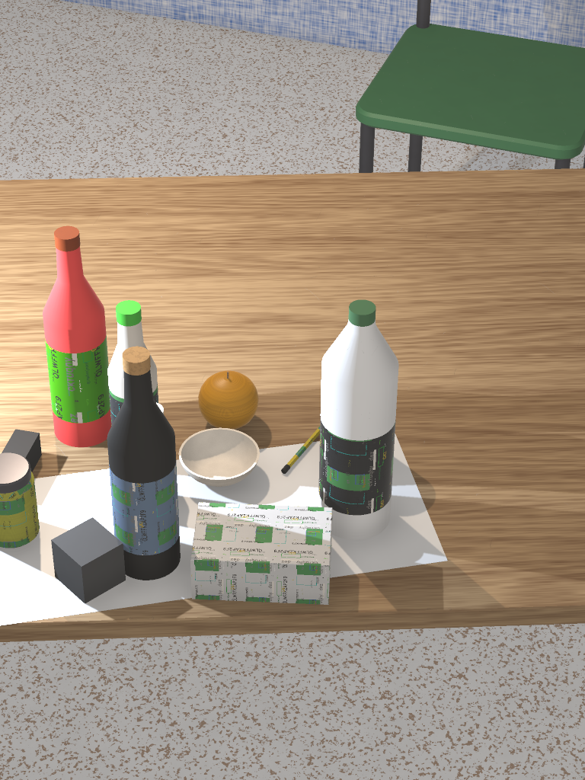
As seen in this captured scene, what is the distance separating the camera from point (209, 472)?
2.15m

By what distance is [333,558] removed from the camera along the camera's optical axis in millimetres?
2031

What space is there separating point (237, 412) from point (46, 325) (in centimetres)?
26.9

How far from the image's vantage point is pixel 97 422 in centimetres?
217.5

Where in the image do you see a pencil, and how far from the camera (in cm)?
[300, 452], 217.5 cm

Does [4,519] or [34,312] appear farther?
[34,312]

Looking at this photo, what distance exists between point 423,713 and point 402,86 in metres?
1.28

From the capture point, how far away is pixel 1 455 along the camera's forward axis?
6.614ft

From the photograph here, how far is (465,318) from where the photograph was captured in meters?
2.42

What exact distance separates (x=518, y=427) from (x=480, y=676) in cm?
64.3

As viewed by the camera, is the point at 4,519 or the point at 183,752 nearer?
the point at 4,519

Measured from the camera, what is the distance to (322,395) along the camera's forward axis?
196.3 cm

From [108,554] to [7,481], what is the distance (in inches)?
5.77

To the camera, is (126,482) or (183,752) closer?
(126,482)

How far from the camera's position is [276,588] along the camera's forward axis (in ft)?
6.42

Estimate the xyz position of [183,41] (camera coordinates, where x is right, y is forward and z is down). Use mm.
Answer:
(-285, 4488, -915)

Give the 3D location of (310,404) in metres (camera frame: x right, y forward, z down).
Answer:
(0.024, 2.264, 0.020)

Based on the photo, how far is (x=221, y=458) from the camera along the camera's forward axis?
2169 millimetres
